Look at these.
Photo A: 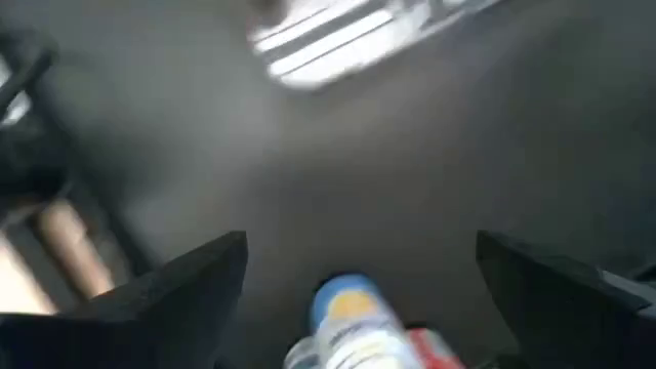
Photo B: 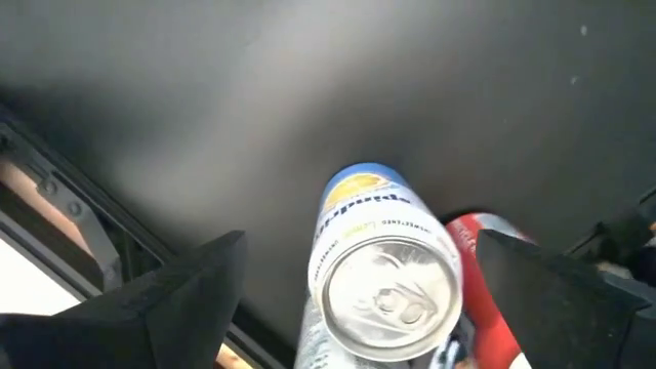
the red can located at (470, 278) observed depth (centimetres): 17.4
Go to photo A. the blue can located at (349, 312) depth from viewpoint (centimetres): 23.1
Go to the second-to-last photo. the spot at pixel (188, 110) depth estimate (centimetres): 27.5
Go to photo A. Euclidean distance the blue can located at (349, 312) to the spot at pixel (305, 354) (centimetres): 7.8
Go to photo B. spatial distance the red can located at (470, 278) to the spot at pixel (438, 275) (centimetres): 6.3
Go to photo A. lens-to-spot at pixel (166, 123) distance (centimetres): 27.5
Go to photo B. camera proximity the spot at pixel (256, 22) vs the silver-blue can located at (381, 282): silver-blue can located at (381, 282)
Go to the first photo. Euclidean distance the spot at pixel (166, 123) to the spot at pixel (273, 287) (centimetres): 17.0
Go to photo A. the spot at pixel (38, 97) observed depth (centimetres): 26.1
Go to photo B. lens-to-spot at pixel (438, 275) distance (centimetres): 12.2
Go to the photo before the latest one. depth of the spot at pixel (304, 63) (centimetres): 28.0
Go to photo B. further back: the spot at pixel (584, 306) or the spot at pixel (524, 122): spot at pixel (524, 122)
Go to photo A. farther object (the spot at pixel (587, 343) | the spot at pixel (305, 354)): spot at pixel (305, 354)
